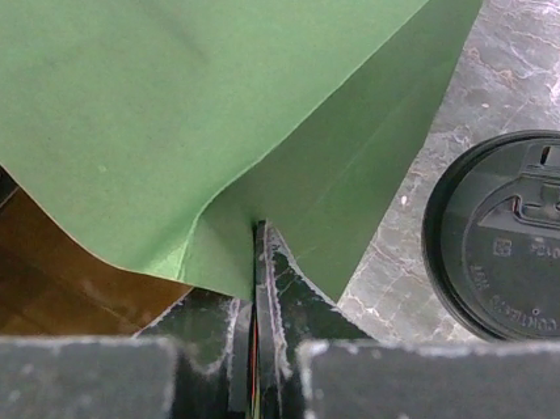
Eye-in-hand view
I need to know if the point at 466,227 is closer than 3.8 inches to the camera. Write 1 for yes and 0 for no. 0
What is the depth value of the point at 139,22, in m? 0.147
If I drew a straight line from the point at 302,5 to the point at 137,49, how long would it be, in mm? 56
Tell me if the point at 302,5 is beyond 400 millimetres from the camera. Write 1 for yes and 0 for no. 0
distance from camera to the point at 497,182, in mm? 220
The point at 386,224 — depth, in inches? 13.7
